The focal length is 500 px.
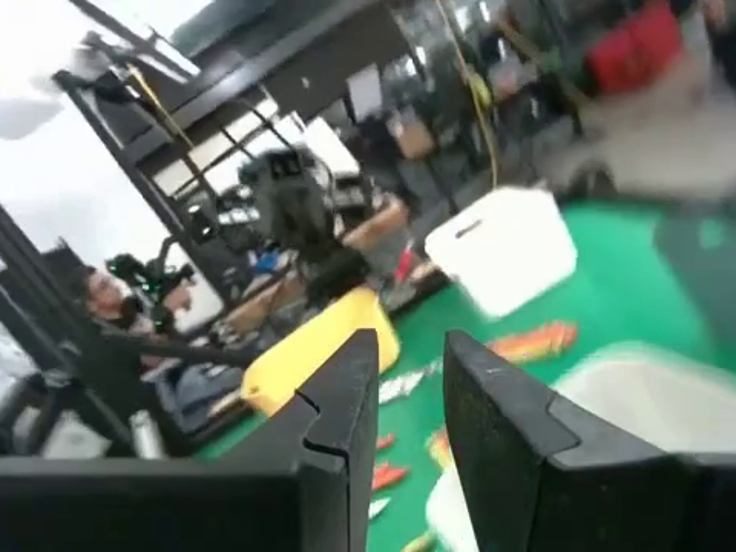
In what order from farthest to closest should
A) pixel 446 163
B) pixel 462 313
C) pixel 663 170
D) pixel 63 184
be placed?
1. pixel 446 163
2. pixel 63 184
3. pixel 663 170
4. pixel 462 313

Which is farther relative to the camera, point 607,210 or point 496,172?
point 496,172

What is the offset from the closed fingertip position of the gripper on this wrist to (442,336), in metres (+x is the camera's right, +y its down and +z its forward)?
(0.080, 0.057, 0.505)

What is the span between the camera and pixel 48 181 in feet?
11.16

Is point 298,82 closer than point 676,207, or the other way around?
point 676,207

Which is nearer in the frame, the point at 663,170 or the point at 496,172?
the point at 663,170

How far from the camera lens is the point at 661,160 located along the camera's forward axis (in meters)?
2.92

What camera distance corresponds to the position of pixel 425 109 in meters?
4.21

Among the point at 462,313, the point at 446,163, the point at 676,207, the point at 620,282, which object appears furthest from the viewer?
the point at 446,163

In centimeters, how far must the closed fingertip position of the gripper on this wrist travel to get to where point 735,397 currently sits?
16.9

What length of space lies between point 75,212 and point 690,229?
12.612 ft

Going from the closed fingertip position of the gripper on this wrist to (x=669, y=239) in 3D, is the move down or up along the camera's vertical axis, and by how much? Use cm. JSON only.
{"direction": "up", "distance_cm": 4.3}

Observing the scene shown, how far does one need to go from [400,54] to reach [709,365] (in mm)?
4661

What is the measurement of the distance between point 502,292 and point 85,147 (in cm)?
355.9

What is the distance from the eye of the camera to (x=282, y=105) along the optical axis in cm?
453.6

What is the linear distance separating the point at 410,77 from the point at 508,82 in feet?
2.84

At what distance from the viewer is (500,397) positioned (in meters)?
0.07

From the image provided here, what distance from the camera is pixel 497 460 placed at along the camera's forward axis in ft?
0.25

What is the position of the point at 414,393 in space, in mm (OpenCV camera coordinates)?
(50, 124, 529)

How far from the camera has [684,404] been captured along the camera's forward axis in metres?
0.23

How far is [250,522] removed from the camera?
1.36 inches

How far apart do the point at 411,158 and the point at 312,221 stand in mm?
3845

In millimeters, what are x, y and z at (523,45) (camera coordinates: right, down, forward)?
(1424, -2110, 4494)

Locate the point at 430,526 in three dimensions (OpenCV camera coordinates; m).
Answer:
(0.044, 0.176, 0.350)

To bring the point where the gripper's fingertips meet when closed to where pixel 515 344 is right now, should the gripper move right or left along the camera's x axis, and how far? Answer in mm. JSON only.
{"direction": "right", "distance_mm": 133}

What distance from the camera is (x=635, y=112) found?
4186 millimetres

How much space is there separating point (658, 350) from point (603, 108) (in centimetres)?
514.6
